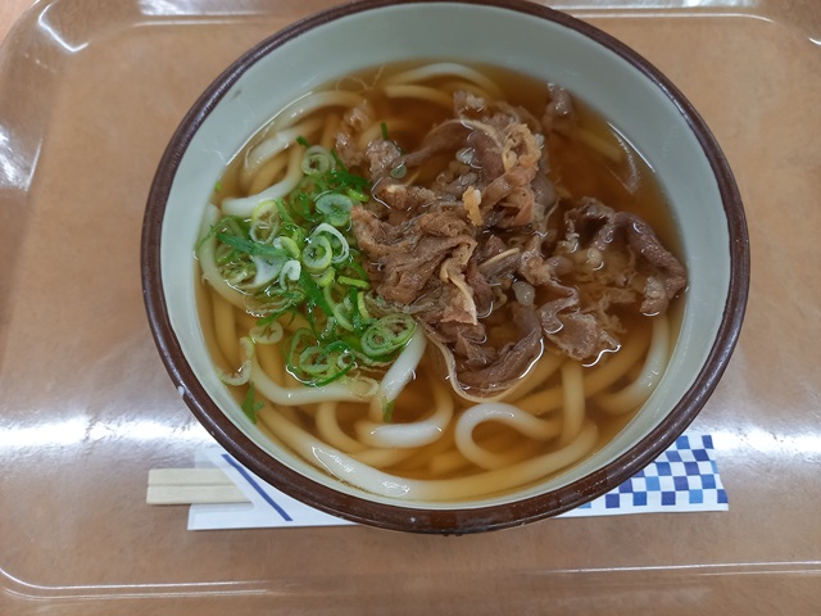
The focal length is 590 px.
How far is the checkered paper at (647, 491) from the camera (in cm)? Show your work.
Opposite edges: (192, 507), (728, 494)
Physical span ≈ 18.9 cm
Apparent span = √((728 - 192)² + (507 - 494)²) = 536 px
Depth = focal length × physical span / apparent span = 590 × 18.9 / 536 = 20.8 cm
